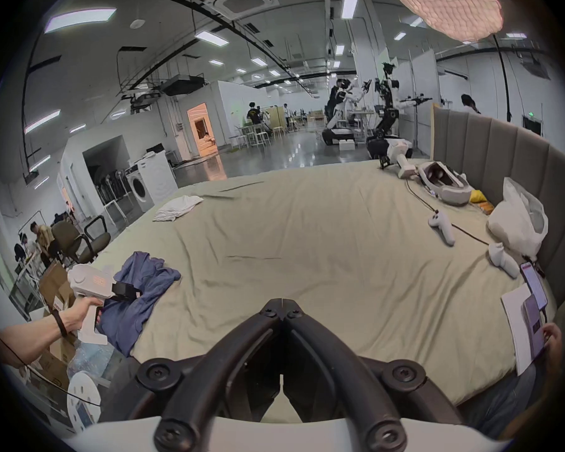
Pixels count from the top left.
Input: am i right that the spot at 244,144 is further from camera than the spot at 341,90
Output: Yep.
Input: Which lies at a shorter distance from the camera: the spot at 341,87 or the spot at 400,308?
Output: The spot at 400,308.
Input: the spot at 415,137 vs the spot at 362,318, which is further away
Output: The spot at 415,137.
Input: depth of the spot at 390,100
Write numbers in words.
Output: Six feet.
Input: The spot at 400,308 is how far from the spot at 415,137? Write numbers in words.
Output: Twelve feet.
